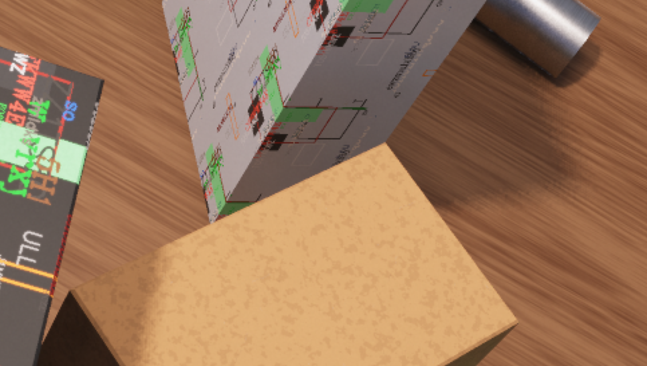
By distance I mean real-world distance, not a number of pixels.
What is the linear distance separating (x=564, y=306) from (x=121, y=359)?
8.43 inches

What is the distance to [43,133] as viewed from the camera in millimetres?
326

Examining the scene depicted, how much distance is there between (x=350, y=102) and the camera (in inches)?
18.87

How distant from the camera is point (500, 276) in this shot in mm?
558

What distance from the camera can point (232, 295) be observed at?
408mm

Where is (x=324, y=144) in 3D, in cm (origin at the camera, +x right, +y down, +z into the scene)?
(0.0, -1.1, 49.7)

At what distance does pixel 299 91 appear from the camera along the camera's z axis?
468mm

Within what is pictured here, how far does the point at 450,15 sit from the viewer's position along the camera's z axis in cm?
45.2

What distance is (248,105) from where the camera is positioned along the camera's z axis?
49.7 cm

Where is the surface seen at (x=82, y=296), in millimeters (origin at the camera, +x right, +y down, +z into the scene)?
(-56, 27, 393)

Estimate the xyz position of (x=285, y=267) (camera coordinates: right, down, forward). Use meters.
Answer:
(-0.009, 0.021, 0.418)

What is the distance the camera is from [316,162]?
50.5 cm

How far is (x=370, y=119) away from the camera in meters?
0.490
